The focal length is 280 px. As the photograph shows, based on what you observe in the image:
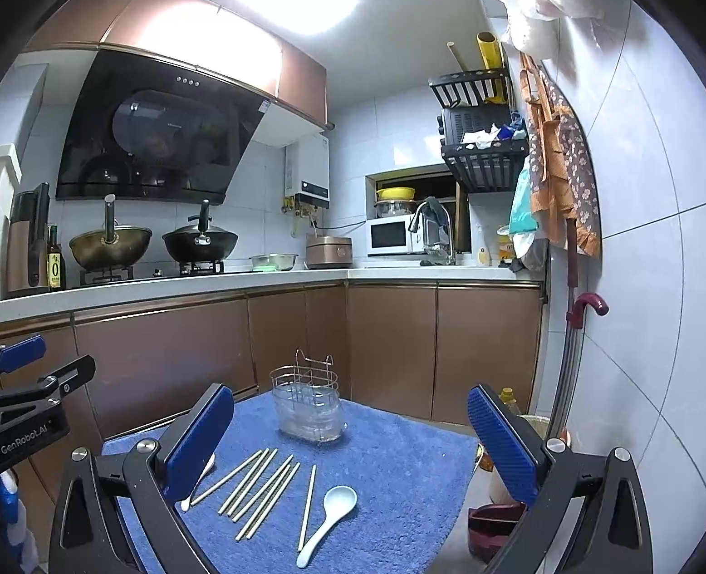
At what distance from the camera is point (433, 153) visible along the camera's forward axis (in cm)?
163.2

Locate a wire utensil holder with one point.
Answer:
(307, 409)

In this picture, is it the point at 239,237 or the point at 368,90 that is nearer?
the point at 239,237

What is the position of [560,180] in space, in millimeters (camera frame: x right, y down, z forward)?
(618, -332, 622)

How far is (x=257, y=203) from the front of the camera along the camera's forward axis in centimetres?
156.1

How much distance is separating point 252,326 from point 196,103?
915 millimetres

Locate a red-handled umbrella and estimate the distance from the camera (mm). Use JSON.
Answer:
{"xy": [578, 335], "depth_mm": 372}

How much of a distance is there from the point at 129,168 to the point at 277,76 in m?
0.83

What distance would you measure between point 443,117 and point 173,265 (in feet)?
4.82

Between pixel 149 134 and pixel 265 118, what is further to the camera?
pixel 265 118

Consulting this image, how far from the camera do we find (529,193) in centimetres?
75.0

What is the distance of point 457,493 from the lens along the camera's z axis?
0.32 meters

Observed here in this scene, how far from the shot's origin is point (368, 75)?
1529mm

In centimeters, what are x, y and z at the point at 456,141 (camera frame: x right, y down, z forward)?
(47.7, -68.3, 110.6)

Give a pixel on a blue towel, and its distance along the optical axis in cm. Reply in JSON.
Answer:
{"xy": [401, 449], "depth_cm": 46.3}

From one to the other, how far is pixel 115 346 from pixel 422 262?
1.57 meters

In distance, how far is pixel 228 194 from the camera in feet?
4.54

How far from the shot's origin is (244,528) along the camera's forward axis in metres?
0.25

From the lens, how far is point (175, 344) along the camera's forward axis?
0.63m

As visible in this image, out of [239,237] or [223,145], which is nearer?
[223,145]
